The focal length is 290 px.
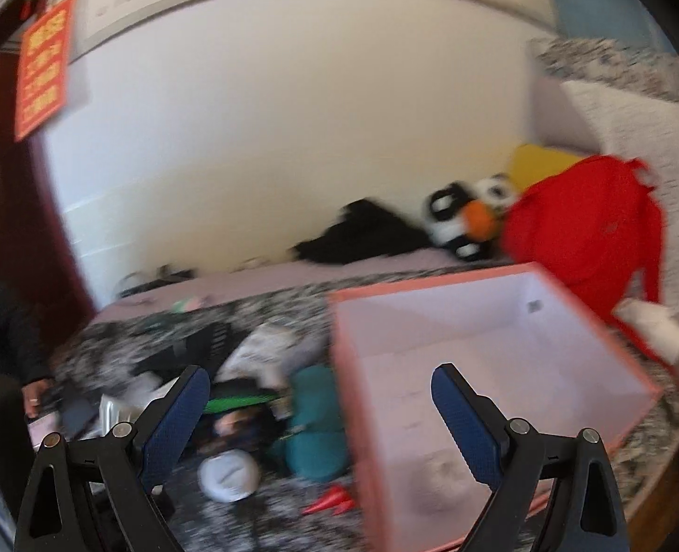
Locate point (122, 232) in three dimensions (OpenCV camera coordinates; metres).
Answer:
(-0.660, -0.142, 0.686)

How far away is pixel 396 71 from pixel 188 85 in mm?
539

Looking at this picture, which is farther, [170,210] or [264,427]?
[170,210]

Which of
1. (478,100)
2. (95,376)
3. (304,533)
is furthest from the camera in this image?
(478,100)

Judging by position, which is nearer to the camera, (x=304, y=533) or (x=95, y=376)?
(x=304, y=533)

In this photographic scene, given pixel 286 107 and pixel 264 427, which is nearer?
pixel 264 427

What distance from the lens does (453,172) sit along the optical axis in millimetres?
746

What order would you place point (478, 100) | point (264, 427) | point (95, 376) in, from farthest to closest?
point (478, 100)
point (95, 376)
point (264, 427)

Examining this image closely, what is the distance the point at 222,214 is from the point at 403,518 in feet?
2.502

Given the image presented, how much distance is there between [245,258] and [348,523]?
710 millimetres

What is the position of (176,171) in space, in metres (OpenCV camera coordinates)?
(-0.431, -0.287, 0.644)

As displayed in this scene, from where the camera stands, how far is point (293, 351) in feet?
1.246

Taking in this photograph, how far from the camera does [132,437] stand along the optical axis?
55mm

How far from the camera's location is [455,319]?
1.343 feet

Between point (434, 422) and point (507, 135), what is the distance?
2.752 ft

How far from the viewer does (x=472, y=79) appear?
618 mm

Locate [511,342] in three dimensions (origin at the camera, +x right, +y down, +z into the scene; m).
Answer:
(0.289, 0.107, 0.407)

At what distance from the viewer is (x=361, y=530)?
197 mm

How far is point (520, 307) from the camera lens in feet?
1.375

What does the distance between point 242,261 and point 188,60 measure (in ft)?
1.990

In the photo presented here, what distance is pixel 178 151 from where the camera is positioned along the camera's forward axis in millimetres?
621

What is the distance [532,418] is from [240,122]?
831 millimetres

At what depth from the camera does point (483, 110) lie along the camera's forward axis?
2.180 feet
